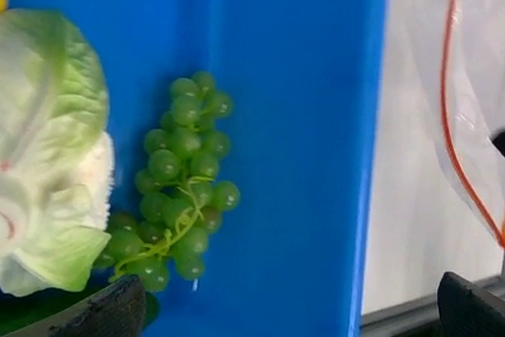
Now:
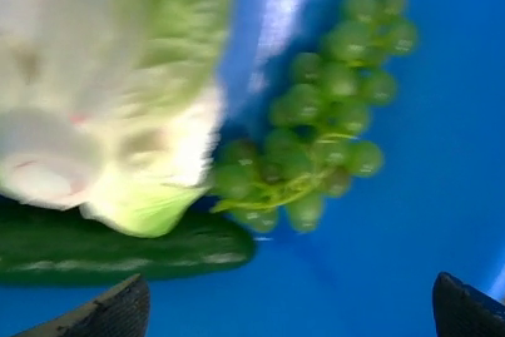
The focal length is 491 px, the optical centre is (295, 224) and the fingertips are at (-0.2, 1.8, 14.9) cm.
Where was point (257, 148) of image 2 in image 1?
[135, 216]
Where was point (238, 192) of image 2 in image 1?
[131, 250]
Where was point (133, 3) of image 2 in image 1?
[41, 66]
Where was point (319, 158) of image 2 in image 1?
[193, 195]
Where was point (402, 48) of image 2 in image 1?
[225, 110]
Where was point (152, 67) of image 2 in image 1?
[61, 116]
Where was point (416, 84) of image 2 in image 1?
[244, 142]
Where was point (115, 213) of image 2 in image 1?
[40, 266]
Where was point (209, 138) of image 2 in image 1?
[110, 180]
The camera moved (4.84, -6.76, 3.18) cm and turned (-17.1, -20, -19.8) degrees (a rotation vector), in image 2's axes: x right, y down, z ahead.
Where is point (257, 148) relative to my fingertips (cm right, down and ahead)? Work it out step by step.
Match in image 1: (135, 216)
Lens distortion: small
With the camera's turn undone = (135, 216) rotated by (17.1, 20, 19.8) degrees = (344, 44)
Shift in y = 44 - 148 = -104 px
Pixels from centre = 44 - 224 = -180 px
Depth = (focal length * move down - pixels from centre * move ahead) / shift = (491 * (-6.76) - (-180) * 3.18) / (-104) = (-3319.16 - (-572.4)) / (-104) = -2746.76 / (-104) = 26.4 cm
Right of the camera = (x - centre x) * depth / focal length = (257 - 295) * 26.4 / 491 = -2.0 cm
Down from the camera = (y - centre y) * depth / focal length = (148 - 224) * 26.4 / 491 = -4.1 cm
From the fingertips = (right, down, depth) - fingertips = (-2.0, -4.1, 26.4) - (-0.2, 1.8, 14.9) = (-1.8, -5.9, 11.5) cm
If I closed now, would that point be between the fingertips? no
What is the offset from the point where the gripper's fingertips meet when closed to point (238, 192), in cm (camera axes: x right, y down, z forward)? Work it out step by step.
Match in image 1: (131, 250)
Lens distortion: small
With the camera's turn undone = (131, 250) rotated by (17.1, 20, 19.8) degrees = (329, 77)
Shift in y = 77 - 192 = -115 px
Pixels from centre = 77 - 224 = -147 px
Depth = (focal length * move down - pixels from centre * move ahead) / shift = (491 * (-6.76) - (-147) * 3.18) / (-115) = (-3319.16 - (-467.46)) / (-115) = -2851.7 / (-115) = 24.8 cm
Right of the camera = (x - centre x) * depth / focal length = (238 - 295) * 24.8 / 491 = -2.9 cm
Down from the camera = (y - centre y) * depth / focal length = (192 - 224) * 24.8 / 491 = -1.6 cm
From the fingertips = (right, down, depth) - fingertips = (-2.9, -1.6, 24.8) - (-0.2, 1.8, 14.9) = (-2.7, -3.4, 9.9) cm
If I closed now, would that point be between the fingertips? no
